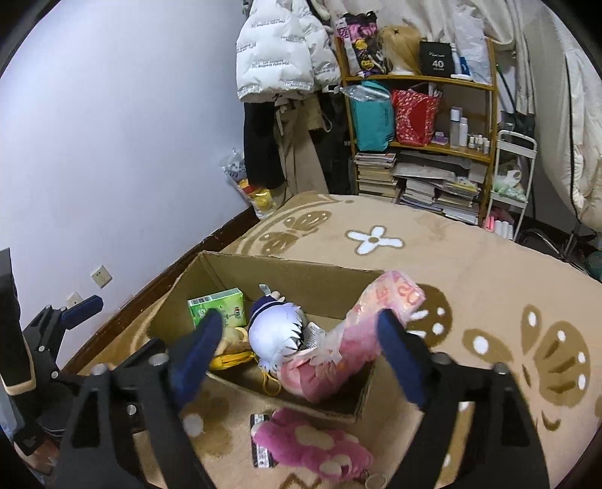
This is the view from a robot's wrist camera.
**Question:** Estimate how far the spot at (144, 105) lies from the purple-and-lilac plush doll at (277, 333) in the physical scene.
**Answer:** ~1.149 m

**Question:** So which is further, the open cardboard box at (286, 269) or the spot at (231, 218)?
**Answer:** the spot at (231, 218)

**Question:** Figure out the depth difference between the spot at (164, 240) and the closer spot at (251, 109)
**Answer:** ~0.142 m

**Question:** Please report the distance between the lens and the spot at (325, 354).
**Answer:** ~0.186 m

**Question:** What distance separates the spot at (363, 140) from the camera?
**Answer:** ~0.971 m

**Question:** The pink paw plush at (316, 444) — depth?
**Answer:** ~0.163 m

